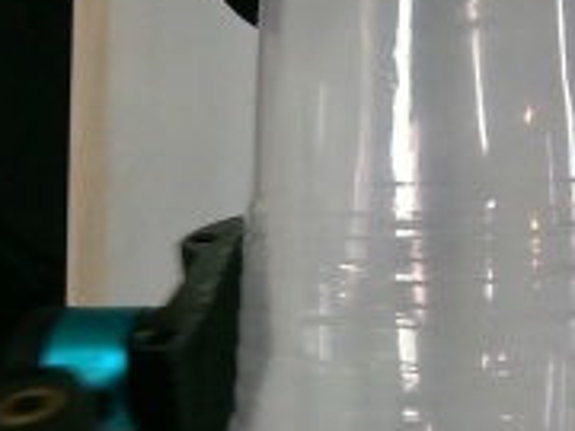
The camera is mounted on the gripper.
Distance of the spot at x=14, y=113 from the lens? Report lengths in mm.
364
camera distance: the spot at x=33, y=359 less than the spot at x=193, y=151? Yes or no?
Yes
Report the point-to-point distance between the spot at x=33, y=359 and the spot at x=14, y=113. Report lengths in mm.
312
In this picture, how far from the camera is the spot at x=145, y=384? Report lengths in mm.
77
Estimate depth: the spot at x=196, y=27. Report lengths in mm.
221
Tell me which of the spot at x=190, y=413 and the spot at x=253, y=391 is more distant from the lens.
spot at x=253, y=391
